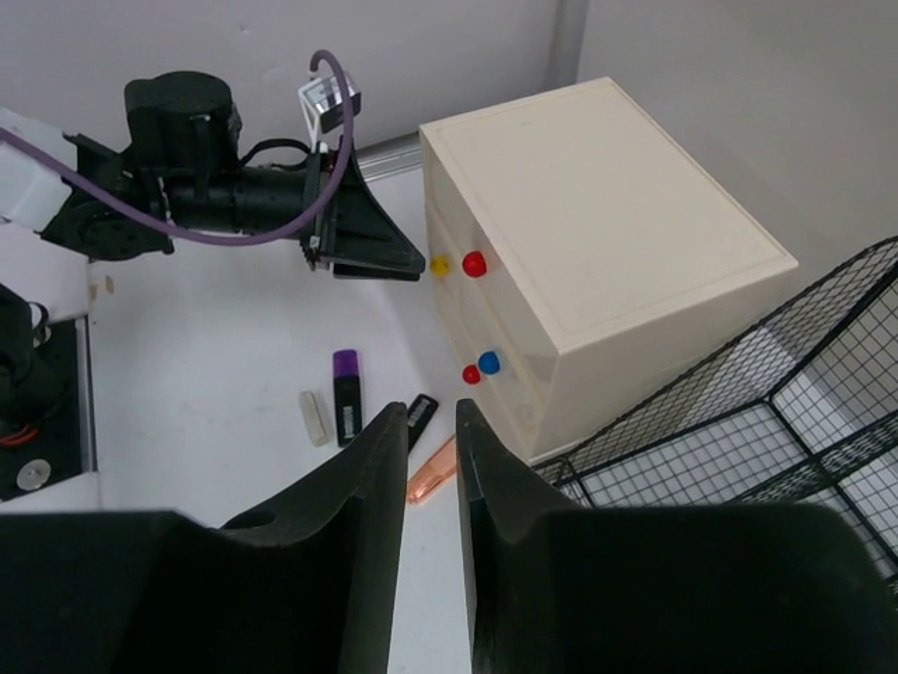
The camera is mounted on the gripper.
Q1. To place a caption next to the black marker at (347, 385) inside the gap between the black marker at (347, 385) and the gripper, should it sit to the right or left of the black marker at (347, 385)?
A1. Right.

Q2. Using screen coordinates where y increases downward, is the dy needed to move a cursor from the black marker at (347, 385) to the yellow knob at (441, 267) negative or positive?
A2. Negative.

Q3. If a loop walks image rows from top to bottom, which of the yellow knob at (441, 267) or the black marker at (347, 385) does it hit last?
A3. The black marker.

